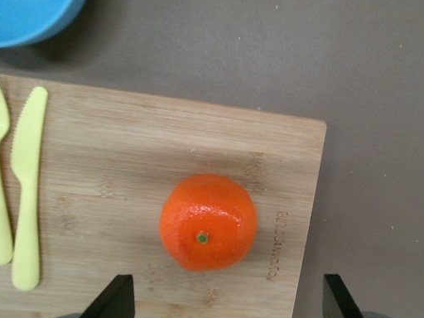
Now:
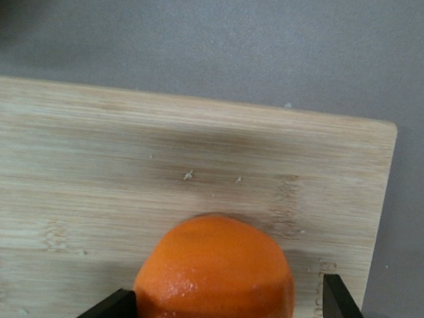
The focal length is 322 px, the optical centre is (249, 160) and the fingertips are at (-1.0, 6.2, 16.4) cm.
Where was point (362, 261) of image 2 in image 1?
[305, 211]
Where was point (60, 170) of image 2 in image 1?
[113, 144]
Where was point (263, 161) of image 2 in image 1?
[241, 142]
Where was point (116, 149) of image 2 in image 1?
[149, 132]
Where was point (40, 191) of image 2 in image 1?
[99, 157]
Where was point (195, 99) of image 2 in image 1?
[199, 102]
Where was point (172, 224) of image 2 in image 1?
[182, 182]
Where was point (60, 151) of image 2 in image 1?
[113, 132]
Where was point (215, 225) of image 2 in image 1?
[209, 179]
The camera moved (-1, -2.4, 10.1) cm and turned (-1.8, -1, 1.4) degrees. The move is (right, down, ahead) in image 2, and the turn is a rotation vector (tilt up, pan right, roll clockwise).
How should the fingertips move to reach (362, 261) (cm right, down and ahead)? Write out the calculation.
Match in image 1: (305, 211)
Lens distortion: small
Without the rotation = (305, 211) rotated by (1.8, 1, -1.4) degrees = (312, 199)
Disparity in y = 199 - 261 = -62 px
Pixels from centre = 199 - 160 = 39 px
Depth = (focal length * move down - pixels from centre * move ahead) / disparity = (322 * (-2.4) - 39 * 10.1) / (-62) = (-772.8 - 393.9) / (-62) = -1166.7 / (-62) = 18.8 cm
Right of the camera = (x - centre x) * depth / focal length = (362 - 249) * 18.8 / 322 = 6.6 cm
Down from the camera = (y - centre y) * depth / focal length = (261 - 160) * 18.8 / 322 = 5.9 cm
From the fingertips = (right, down, depth) - fingertips = (6.6, 5.9, 18.8) - (-1.0, 6.2, 16.4) = (7.6, -0.3, 2.4) cm
Between the fingers? no
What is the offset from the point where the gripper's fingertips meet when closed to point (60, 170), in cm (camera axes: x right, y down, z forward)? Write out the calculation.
Match in image 1: (113, 144)
Lens distortion: small
Without the rotation = (113, 144) rotated by (1.8, 1, -1.4) degrees = (119, 137)
Disparity in x = 119 - 60 = 59 px
Pixels from centre = 119 - 249 = -130 px
Depth = (focal length * move right - pixels from centre * move ahead) / disparity = (322 * (-1) - (-130) * 10.1) / 59 = (-322 - (-1313)) / 59 = 991 / 59 = 16.8 cm
Right of the camera = (x - centre x) * depth / focal length = (60 - 249) * 16.8 / 322 = -9.9 cm
Down from the camera = (y - centre y) * depth / focal length = (170 - 160) * 16.8 / 322 = 0.5 cm
From the fingertips = (right, down, depth) - fingertips = (-9.9, 0.5, 16.8) - (-1.0, 6.2, 16.4) = (-8.9, -5.7, 0.4) cm
Between the fingers? no
